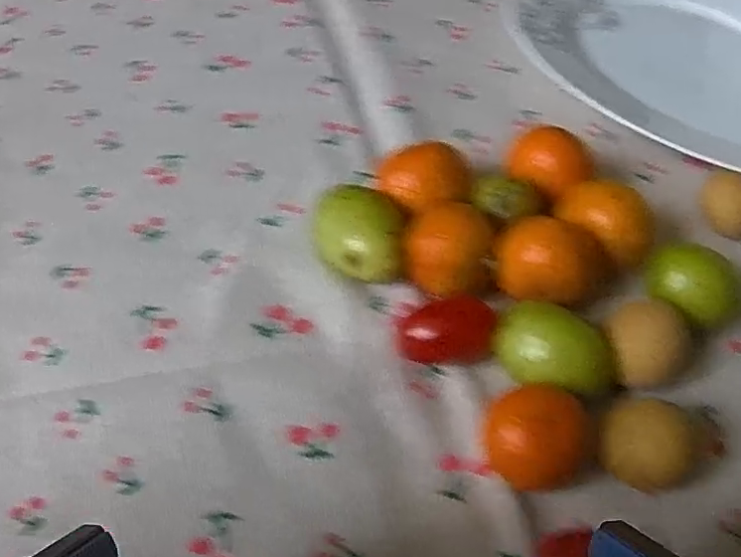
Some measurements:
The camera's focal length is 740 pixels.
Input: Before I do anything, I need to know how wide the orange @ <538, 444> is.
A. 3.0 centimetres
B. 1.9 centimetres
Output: A
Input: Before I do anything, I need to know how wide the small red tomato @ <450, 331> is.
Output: 1.9 centimetres.
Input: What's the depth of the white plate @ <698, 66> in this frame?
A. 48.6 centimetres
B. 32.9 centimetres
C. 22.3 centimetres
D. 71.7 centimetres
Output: B
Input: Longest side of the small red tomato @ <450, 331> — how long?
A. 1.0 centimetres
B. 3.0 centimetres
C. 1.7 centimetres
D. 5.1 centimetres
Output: B
